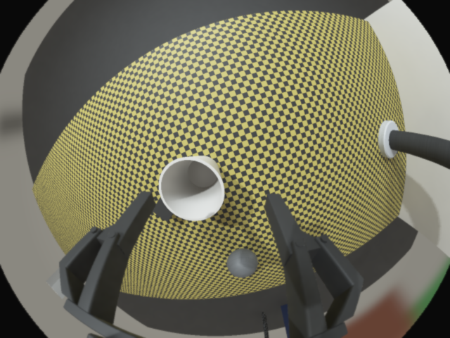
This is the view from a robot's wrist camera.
The horizontal and vertical correction to target the ball at pixel (242, 263) is 4.3cm right and 18.7cm down.
Measured along the approach axis, the fingertips are short of point (293, 151) by 14.0cm.
The lateral and vertical move bringing the gripper in line with the cube at pixel (162, 210) is 9.2cm left and 9.9cm down.
Judging by eye, the cup at pixel (192, 187) is 24.2cm from the camera.
The fingertips would come level with the cube at pixel (162, 210) after a forward move of 9.9cm.
The sideways and vertical offset from the gripper's axis to point (236, 284) is 4.4cm right and 35.3cm down.
